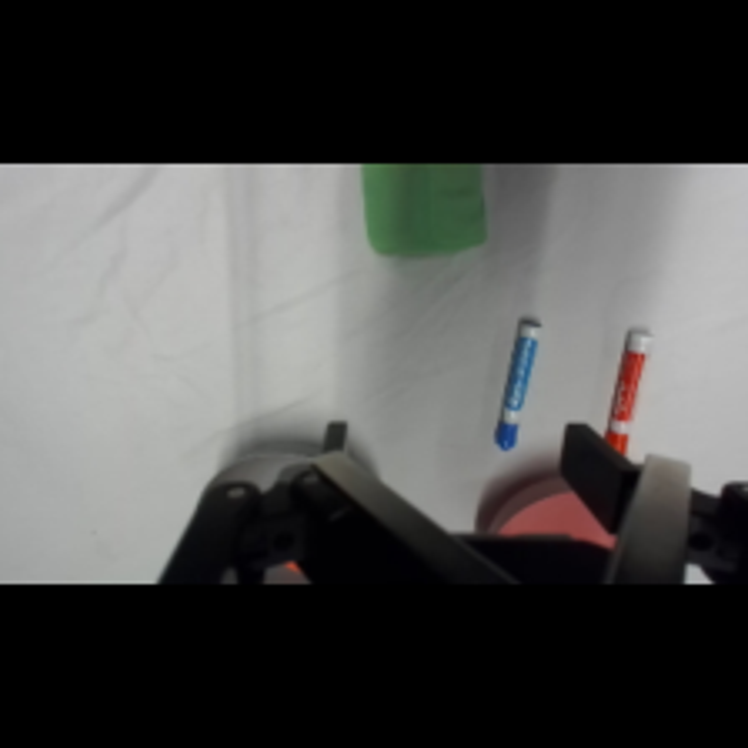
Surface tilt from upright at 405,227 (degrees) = 70
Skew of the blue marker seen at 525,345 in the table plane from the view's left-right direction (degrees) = 82
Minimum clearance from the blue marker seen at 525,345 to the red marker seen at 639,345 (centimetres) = 8.0
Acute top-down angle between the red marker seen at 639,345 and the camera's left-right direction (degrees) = 86
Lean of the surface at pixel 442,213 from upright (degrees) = 72
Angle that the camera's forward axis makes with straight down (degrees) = 16
